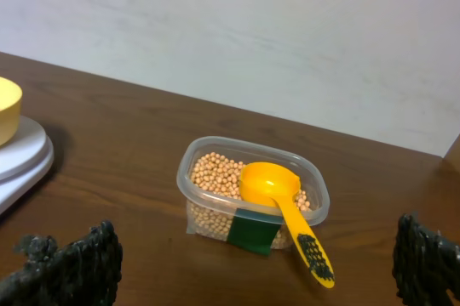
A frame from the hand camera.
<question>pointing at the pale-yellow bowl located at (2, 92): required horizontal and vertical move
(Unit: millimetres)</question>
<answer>279 mm to the left and 5 mm up should do it.</answer>
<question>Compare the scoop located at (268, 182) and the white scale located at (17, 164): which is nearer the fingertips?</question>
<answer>the scoop</answer>
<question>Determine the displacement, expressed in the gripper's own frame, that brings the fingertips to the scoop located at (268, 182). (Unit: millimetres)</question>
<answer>In the end effector's own frame, reaching the scoop located at (268, 182) takes a move of 17 mm to the right, 84 mm down and 188 mm forward.</answer>
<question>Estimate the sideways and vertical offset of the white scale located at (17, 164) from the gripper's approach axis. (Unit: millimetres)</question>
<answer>To line the gripper up with the white scale located at (17, 164) in its own frame, it should move 234 mm to the left and 53 mm down.</answer>
